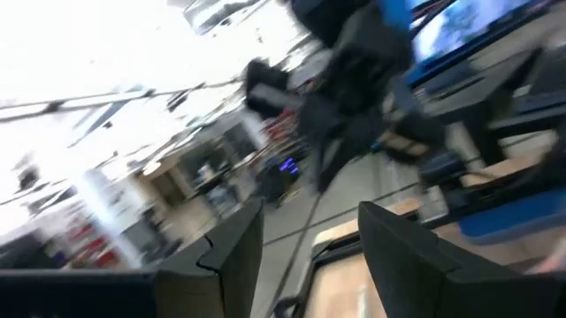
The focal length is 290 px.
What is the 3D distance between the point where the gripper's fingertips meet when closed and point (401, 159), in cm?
21.0

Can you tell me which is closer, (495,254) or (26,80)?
(495,254)

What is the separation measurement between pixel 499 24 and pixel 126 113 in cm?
515.3

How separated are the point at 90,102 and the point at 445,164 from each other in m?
4.426

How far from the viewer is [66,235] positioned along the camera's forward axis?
4.294 metres

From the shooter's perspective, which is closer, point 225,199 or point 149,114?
point 225,199

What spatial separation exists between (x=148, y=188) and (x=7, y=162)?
1.870 metres

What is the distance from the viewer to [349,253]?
69.4 cm

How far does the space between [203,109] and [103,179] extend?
202.4cm

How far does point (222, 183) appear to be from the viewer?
4467mm

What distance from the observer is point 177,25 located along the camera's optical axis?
4.205m

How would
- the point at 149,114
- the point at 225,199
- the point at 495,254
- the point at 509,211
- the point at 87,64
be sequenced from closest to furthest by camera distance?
the point at 495,254 → the point at 509,211 → the point at 87,64 → the point at 225,199 → the point at 149,114

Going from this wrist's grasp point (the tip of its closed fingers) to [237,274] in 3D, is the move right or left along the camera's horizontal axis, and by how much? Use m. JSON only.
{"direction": "left", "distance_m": 0.022}

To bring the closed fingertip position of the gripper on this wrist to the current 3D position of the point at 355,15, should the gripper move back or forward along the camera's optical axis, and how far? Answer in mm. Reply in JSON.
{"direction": "forward", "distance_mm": 157}

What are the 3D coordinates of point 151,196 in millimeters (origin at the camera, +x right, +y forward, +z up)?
(-2270, 4839, -592)

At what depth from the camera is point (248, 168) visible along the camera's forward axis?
492.1 cm

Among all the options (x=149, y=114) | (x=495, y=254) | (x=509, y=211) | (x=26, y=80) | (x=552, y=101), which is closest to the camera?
(x=495, y=254)

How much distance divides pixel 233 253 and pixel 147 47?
4.763m

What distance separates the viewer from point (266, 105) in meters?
0.277

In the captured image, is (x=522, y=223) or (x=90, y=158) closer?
(x=522, y=223)

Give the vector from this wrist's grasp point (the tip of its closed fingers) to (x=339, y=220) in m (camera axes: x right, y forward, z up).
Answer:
(0.548, 2.871, -0.592)

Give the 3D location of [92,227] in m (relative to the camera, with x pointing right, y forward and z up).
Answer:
(-3.020, 4.437, -1.030)

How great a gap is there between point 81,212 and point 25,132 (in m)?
1.370

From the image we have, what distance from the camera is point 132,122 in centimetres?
483.7

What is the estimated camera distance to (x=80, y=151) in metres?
4.529

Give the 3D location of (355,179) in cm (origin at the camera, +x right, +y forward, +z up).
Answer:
(91.7, 373.5, -23.5)

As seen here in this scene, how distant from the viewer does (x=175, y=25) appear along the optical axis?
13.761 ft
